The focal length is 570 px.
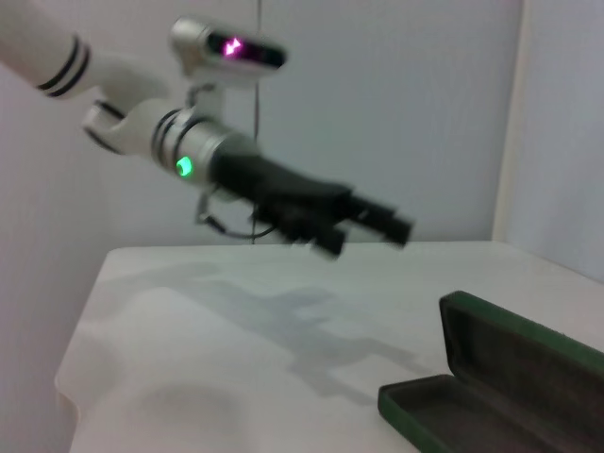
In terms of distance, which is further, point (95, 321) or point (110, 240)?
point (110, 240)

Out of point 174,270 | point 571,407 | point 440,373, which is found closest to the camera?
point 571,407

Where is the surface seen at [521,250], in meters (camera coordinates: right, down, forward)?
(0.319, 0.034, 0.864)

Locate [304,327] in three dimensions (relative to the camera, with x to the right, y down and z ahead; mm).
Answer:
(-4, 93, 538)

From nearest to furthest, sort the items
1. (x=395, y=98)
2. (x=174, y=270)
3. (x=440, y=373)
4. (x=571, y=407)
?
(x=571, y=407)
(x=440, y=373)
(x=174, y=270)
(x=395, y=98)

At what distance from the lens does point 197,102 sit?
45.8cm

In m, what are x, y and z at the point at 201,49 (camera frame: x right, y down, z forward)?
(-0.079, -0.131, 0.423)

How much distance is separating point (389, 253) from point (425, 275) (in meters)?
0.101

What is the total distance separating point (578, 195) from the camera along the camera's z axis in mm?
741

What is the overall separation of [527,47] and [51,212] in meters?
0.693

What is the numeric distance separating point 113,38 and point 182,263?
0.942ft

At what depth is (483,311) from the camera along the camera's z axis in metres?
0.377

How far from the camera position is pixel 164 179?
2.511 feet

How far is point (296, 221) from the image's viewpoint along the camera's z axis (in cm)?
37.4

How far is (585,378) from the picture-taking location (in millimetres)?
318

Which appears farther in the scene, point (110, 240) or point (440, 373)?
point (110, 240)

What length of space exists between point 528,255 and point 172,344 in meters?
0.573

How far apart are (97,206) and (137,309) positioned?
0.253 metres

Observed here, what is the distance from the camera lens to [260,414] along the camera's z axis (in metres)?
0.390

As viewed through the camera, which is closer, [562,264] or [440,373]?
[440,373]

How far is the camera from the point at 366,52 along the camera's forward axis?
2.584 ft

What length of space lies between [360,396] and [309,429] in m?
0.060

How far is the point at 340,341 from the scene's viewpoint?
0.512 metres
